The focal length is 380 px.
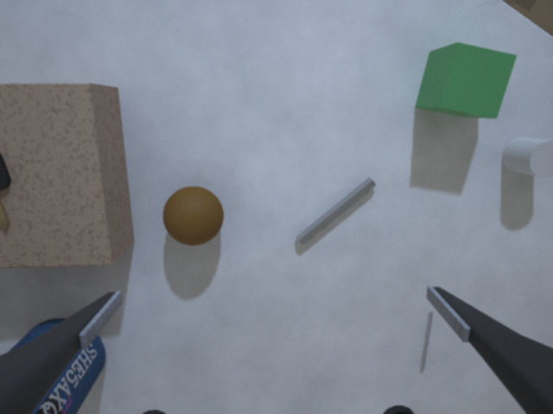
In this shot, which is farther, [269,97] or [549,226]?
[549,226]

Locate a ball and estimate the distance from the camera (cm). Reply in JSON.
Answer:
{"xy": [193, 216], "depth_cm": 25.4}

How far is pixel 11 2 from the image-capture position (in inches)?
10.01

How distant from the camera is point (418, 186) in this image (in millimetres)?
300

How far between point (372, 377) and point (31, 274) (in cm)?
29.9

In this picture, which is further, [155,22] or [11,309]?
[11,309]

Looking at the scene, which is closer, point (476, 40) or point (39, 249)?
point (39, 249)

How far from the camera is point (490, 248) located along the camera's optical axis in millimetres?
316

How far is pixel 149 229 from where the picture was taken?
298 mm

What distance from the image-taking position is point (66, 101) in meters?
0.225

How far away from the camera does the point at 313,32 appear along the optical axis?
0.880 feet

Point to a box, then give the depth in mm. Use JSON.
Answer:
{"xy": [63, 176], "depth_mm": 236}

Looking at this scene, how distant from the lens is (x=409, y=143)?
29.1 centimetres

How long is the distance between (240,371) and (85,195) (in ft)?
0.652

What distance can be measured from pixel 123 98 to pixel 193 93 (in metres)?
0.050

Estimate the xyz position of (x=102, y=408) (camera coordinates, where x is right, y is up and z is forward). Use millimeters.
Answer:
(-153, -177, 336)

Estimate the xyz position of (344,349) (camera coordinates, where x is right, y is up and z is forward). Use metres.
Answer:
(0.059, -0.125, 0.333)

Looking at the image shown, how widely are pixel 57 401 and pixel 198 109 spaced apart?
0.707 ft

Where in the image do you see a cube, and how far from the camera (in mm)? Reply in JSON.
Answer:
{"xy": [465, 81], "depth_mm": 243}

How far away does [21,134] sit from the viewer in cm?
22.9
